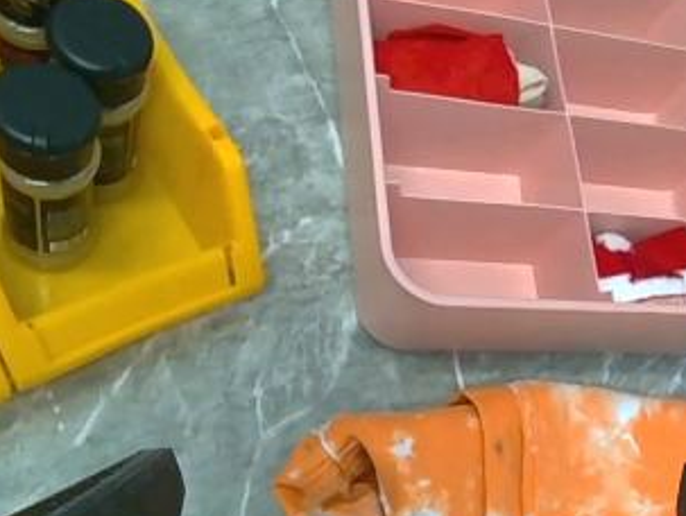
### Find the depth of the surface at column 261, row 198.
Around 492 mm

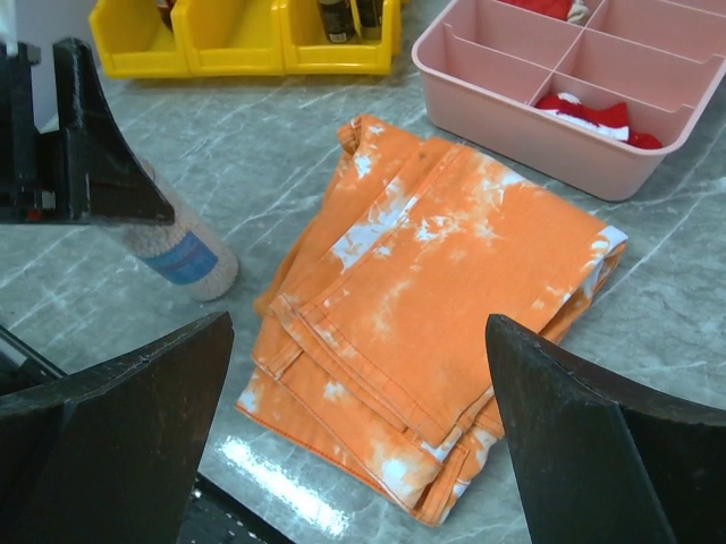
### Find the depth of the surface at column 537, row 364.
Around 101 mm

